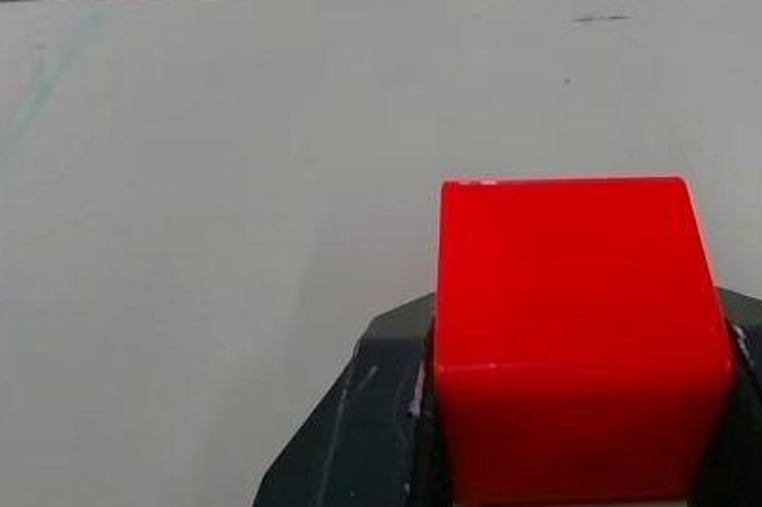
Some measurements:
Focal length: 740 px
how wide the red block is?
Approximately 2.8 cm
